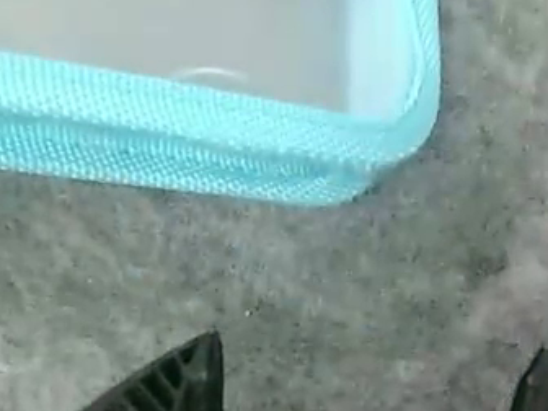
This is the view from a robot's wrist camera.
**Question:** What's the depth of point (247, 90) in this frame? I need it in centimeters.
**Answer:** 17.1cm

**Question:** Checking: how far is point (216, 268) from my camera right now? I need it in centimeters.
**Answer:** 15.7cm

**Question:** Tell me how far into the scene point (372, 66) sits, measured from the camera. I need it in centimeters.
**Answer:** 16.9cm

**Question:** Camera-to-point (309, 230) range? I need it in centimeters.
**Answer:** 16.3cm

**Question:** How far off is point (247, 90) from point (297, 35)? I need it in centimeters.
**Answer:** 2.0cm

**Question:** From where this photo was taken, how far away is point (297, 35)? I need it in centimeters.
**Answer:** 17.8cm

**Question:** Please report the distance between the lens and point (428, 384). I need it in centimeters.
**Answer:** 15.7cm

